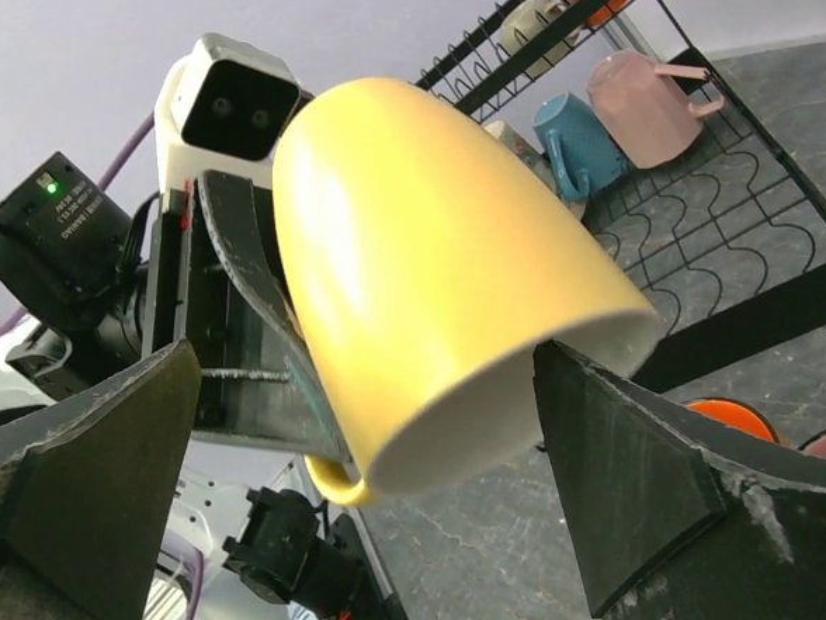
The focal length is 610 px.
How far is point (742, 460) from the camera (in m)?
0.075
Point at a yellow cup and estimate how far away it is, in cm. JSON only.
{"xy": [446, 267], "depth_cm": 13.0}
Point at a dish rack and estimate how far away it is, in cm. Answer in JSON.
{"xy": [718, 227], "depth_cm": 55.2}
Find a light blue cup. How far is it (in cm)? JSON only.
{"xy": [586, 156], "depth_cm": 68.6}
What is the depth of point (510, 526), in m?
0.522
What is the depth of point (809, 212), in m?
0.478
